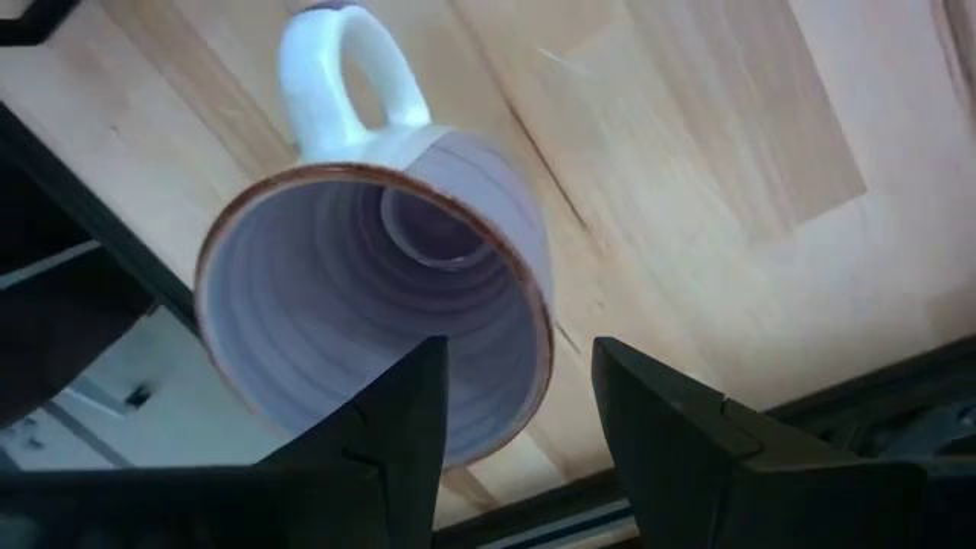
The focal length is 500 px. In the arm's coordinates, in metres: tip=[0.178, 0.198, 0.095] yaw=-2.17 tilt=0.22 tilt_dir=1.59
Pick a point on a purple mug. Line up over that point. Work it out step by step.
Purple mug: pixel (374, 252)
Where the gripper would land: (534, 352)
Gap right in the image ≈ -0.068 m
Gap up in the image ≈ -0.015 m (measured in the arm's xy plane; from this camera angle, the point appears above the landing spot)
Image right, in the arm's axes = (cos(yaw), sin(yaw)) = (cos(-2.17), sin(-2.17)) = (-0.564, -0.826)
Image up, in the arm's axes = (-sin(yaw), cos(yaw)) = (0.826, -0.564)
Move = gap right · image right + gap up · image up = -0.068 · (-0.564, -0.826) + (-0.015) · (0.826, -0.564) = (0.026, 0.065) m
New position = tip + move = (0.178, 0.198) + (0.026, 0.065) = (0.204, 0.263) m
Distance to move = √(0.026² + 0.065²) = 0.070 m
Lined up before the move (within 0.02 m)? 0.070 ≥ 0.02, so no
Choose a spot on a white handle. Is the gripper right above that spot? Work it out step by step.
White handle: pixel (327, 29)
Where the gripper would land: (534, 352)
Gap right in the image ≈ -0.051 m
Gap up in the image ≈ 0.064 m
Image right, in the arm's axes = (cos(yaw), sin(yaw)) = (cos(-2.17), sin(-2.17)) = (-0.564, -0.826)
Image up, in the arm's axes = (-sin(yaw), cos(yaw)) = (0.826, -0.564)
Move = gap right · image right + gap up · image up = -0.051 · (-0.564, -0.826) + 0.064 · (0.826, -0.564) = (0.082, 0.006) m
New position = tip + move = (0.178, 0.198) + (0.082, 0.006) = (0.260, 0.204) m
Distance to move = √(0.082² + 0.006²) = 0.082 m
Lined up (within 0.02 m)? 0.082 ≥ 0.02, so no
